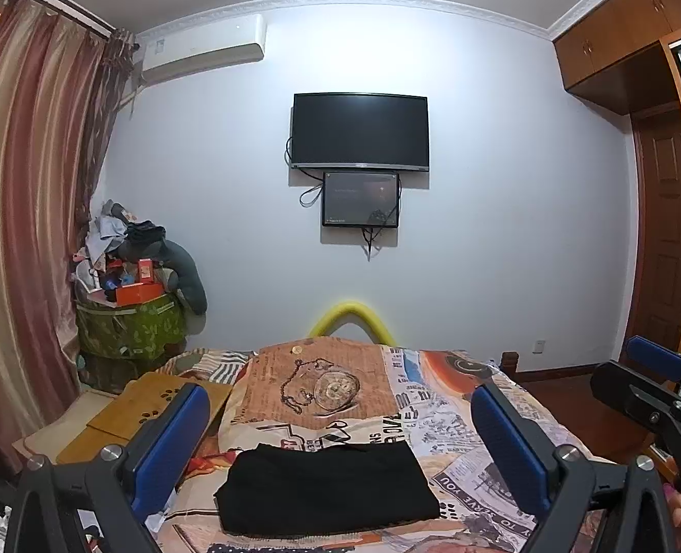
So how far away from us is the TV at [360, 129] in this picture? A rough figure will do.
around 155 cm
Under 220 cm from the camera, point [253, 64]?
yes
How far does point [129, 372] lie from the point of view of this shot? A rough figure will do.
around 141 cm
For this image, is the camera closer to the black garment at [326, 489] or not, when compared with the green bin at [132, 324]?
yes
